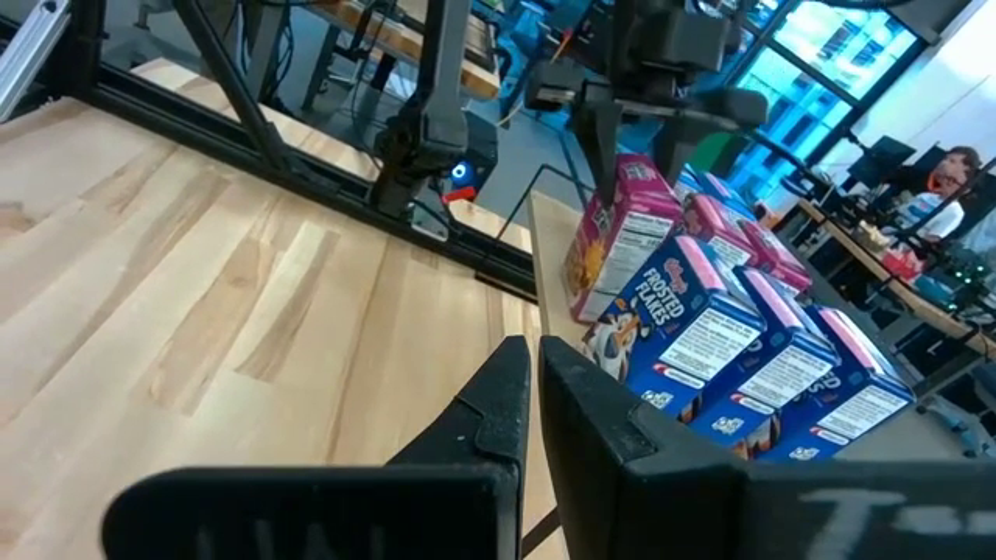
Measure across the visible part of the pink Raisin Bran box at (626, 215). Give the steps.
Real size ≈ 12.4 cm
Edges: (567, 290), (659, 174)
Size in the image = √((659 − 567)² + (290 − 174)²) = 148 px
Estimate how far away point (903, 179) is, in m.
3.421
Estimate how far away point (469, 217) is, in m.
0.790
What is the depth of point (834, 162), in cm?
441.4
